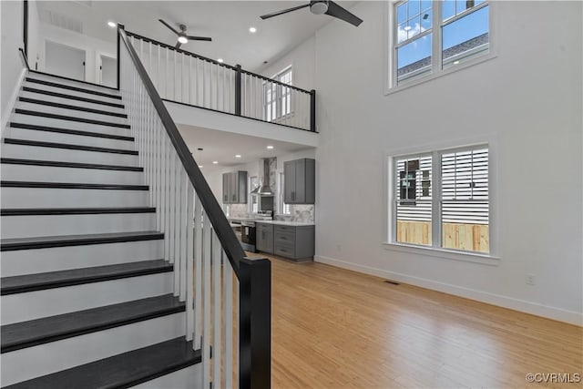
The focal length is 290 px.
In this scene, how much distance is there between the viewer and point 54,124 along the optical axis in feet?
9.47

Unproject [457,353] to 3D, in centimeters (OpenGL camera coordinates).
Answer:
(143, -136, -247)

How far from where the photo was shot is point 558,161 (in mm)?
3195

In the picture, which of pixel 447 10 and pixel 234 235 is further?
pixel 447 10

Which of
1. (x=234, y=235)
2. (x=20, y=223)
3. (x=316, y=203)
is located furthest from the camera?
(x=316, y=203)

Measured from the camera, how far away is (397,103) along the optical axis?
4.80 m

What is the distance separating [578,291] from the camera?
120 inches

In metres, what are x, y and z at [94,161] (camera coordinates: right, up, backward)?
(-1.83, 0.31, -2.67)

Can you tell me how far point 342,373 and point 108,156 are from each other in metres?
2.79

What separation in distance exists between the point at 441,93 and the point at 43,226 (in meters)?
4.84

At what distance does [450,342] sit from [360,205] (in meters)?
2.99

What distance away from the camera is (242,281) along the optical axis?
3.31 feet

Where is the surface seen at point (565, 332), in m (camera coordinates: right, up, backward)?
(2.72, -1.38, -2.85)

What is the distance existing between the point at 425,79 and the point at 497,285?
3071mm

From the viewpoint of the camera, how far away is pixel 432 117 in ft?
14.3

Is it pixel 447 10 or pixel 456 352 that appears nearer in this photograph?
pixel 456 352

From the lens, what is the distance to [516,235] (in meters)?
3.50

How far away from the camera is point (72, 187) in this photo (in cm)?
221

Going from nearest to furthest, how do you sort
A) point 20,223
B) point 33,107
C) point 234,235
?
point 234,235 < point 20,223 < point 33,107

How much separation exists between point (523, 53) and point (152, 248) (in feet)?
15.0

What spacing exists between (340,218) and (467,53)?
3.38 metres

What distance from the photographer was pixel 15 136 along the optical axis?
2543mm

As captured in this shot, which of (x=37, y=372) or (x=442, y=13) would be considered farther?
(x=442, y=13)
